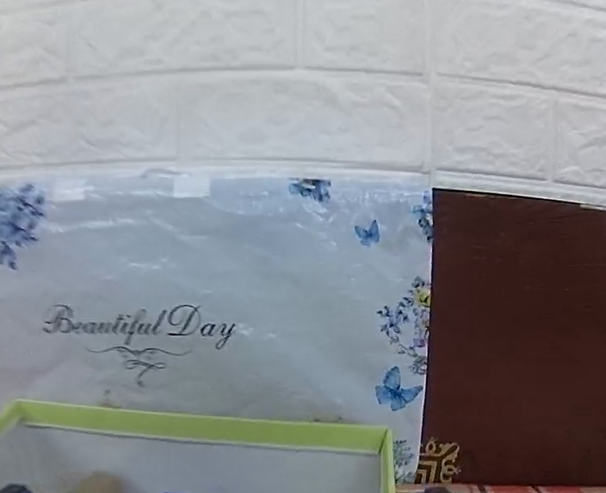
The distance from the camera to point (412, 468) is 485 mm.
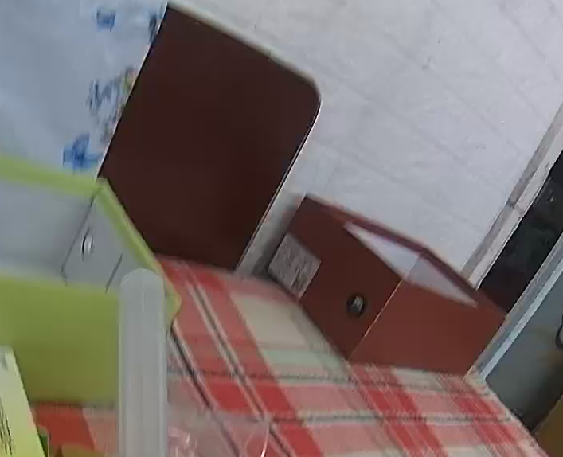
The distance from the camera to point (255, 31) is 595 mm.
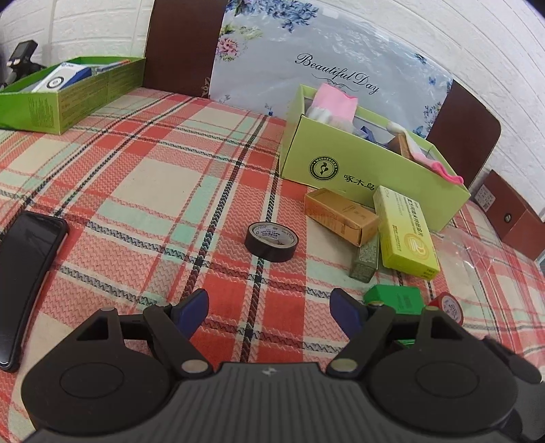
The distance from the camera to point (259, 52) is 405 mm.
